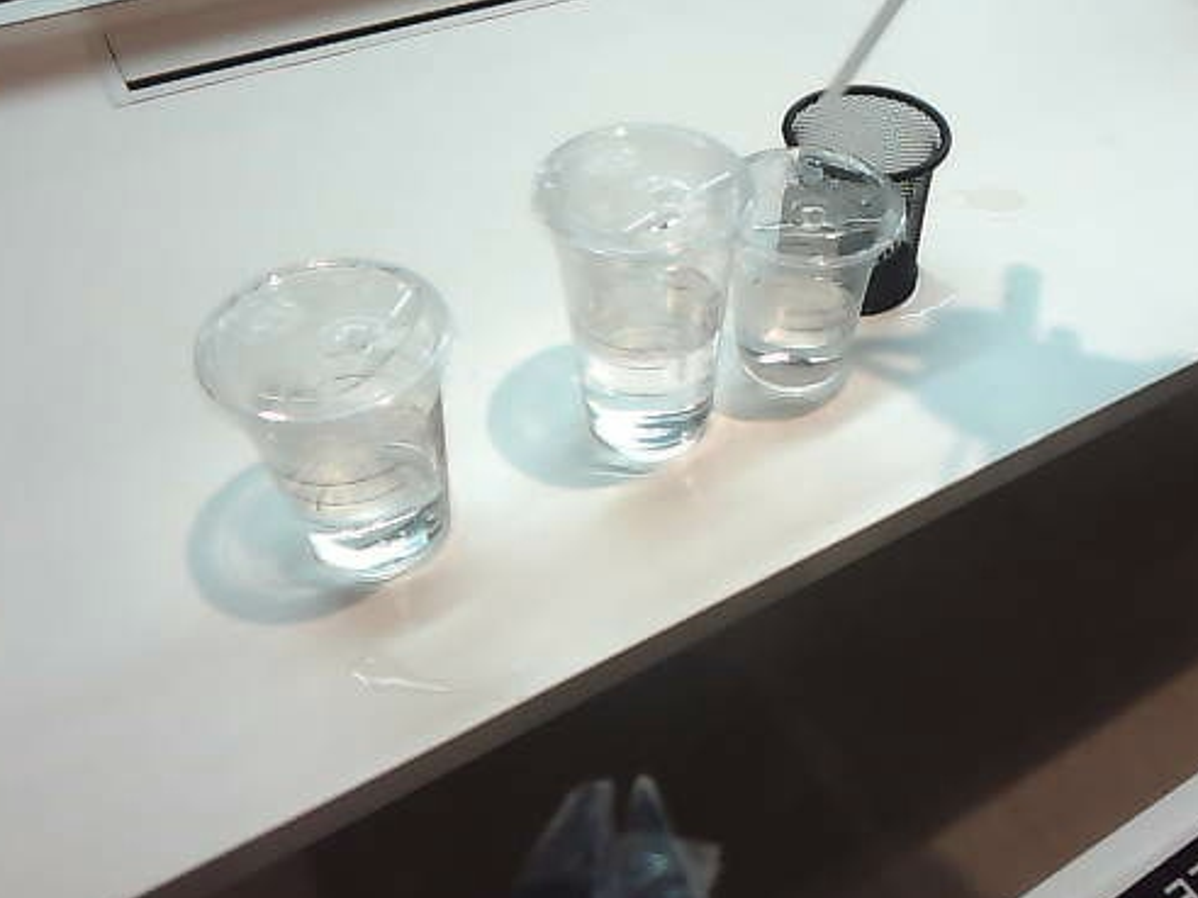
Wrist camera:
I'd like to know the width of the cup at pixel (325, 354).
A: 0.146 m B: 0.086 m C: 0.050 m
B
